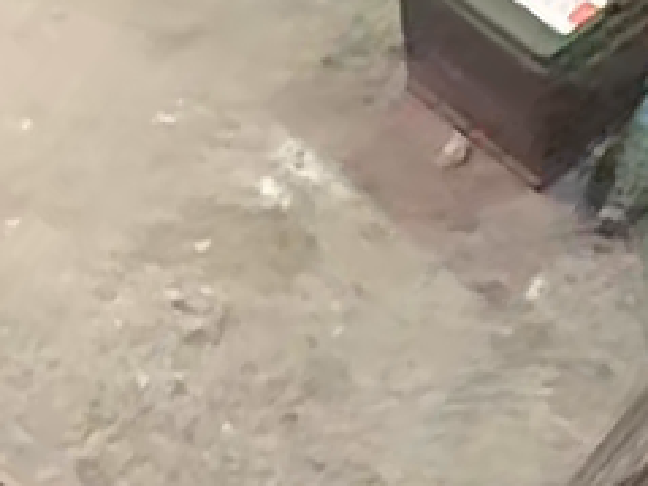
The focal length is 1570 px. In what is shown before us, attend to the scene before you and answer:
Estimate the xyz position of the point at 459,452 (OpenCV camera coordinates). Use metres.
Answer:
(0.124, 0.192, 1.432)

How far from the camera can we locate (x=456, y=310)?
4.923 feet

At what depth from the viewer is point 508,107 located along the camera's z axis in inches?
60.59

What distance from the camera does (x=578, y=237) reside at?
152.5cm

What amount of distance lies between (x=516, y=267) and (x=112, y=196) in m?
0.401

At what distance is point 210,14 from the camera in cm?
173.0

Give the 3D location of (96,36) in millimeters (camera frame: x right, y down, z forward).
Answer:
(-235, -216, 1720)

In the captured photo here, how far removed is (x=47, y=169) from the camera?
1597 millimetres

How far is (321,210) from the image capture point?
1.559 metres

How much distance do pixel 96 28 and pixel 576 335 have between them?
61.9cm

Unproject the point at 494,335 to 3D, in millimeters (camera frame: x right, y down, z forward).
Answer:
(163, 88, 1491)

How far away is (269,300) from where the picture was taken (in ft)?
4.990

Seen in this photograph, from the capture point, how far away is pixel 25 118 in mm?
1632

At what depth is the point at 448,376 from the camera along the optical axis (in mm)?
1477

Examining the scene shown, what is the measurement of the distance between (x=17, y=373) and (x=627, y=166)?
24.18 inches

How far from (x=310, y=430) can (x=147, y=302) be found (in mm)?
210
